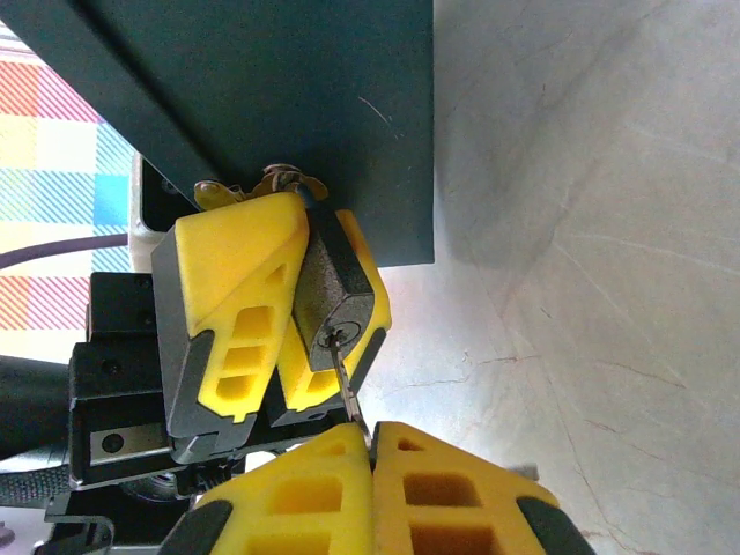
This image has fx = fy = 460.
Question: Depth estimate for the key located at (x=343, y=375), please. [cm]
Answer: 10.7 centimetres

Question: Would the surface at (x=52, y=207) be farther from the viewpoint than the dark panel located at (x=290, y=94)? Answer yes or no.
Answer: yes

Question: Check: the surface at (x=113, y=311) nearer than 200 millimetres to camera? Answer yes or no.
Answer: yes

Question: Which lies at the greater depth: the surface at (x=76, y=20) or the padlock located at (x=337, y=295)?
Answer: the padlock located at (x=337, y=295)

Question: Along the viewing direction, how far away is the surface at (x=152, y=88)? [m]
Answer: 0.091 metres

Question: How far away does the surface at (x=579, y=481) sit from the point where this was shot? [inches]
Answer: 4.9 inches

